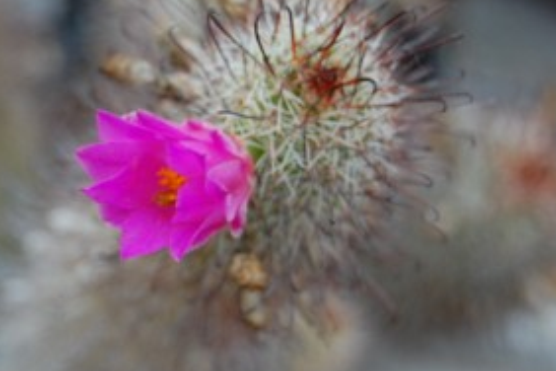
**How wide do my fingers need to spread to hold the pink flower @ x=166, y=182?**
0.026 m

